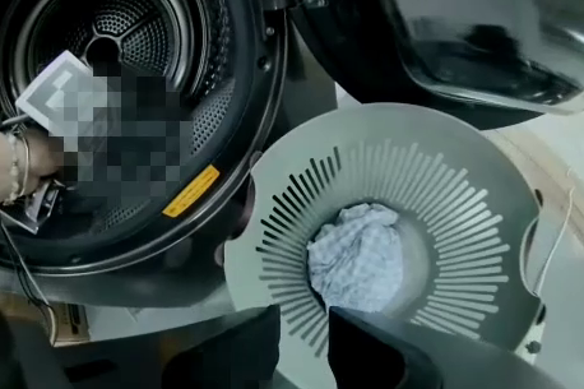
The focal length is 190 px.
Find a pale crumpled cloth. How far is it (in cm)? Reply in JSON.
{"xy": [356, 255], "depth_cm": 32.5}
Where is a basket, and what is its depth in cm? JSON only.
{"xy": [462, 207], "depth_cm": 25.0}
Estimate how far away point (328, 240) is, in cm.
38.3
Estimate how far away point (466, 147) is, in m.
0.19
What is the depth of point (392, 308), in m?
0.37
